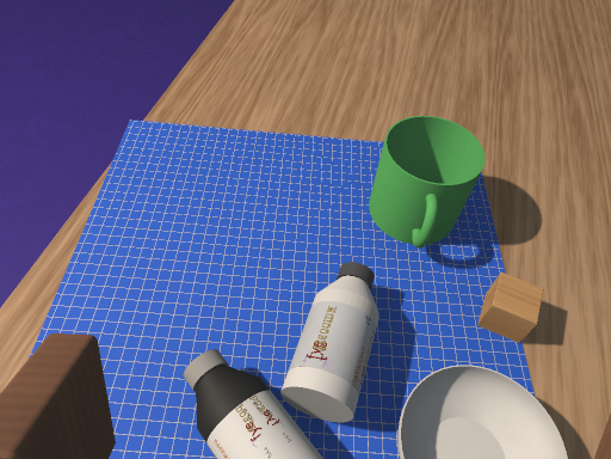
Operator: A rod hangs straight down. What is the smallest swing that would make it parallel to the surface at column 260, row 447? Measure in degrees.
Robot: 81
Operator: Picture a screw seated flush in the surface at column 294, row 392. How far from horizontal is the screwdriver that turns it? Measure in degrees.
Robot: 1
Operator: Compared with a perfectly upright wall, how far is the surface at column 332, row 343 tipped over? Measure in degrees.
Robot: 86
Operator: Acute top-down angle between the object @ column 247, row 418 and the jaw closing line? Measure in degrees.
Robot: 49
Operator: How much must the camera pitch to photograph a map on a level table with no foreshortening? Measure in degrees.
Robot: 38
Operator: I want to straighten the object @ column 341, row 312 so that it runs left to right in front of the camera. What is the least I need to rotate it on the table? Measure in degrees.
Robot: 72
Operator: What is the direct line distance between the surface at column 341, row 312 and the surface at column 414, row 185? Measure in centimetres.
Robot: 13.0
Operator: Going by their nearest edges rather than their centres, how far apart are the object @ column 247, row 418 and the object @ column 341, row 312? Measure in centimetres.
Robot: 0.6
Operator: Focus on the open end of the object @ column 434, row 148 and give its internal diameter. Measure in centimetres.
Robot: 8.6
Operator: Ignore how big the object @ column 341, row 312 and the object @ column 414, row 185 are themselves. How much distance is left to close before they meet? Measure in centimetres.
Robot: 5.2
